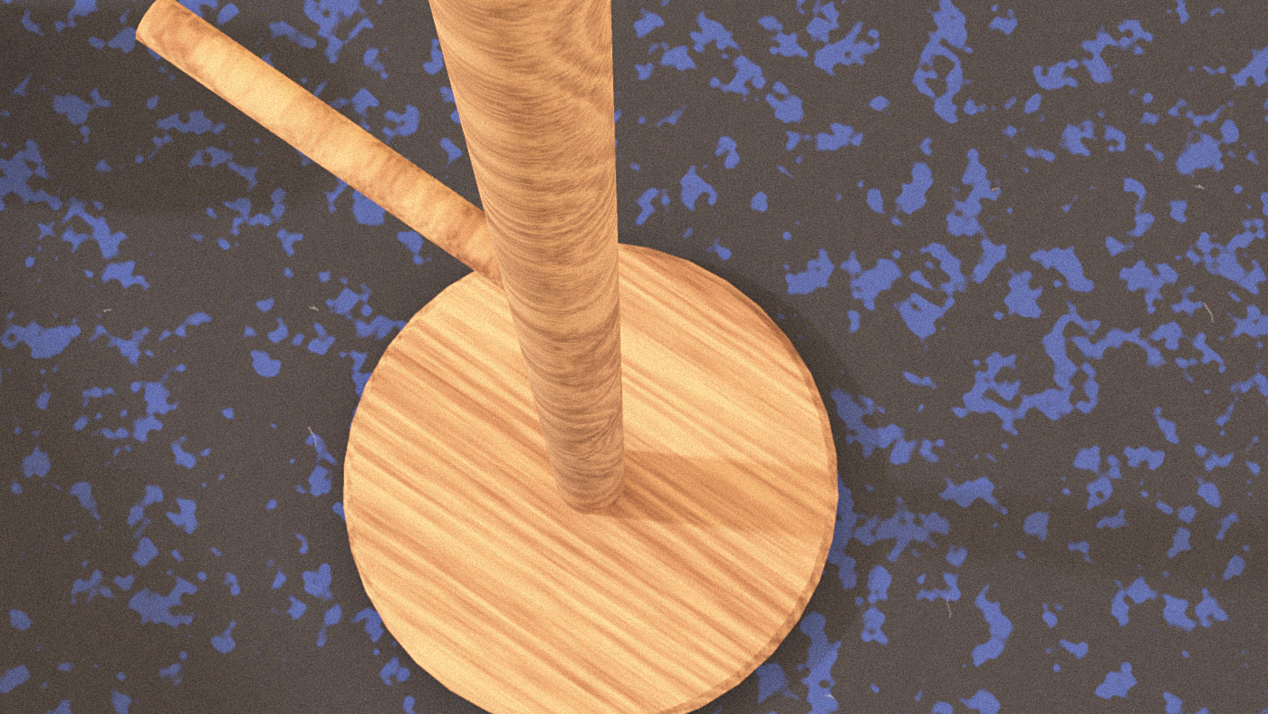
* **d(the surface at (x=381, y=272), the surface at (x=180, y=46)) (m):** 0.27
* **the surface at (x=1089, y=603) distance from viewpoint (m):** 0.64
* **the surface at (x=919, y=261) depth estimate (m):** 0.66
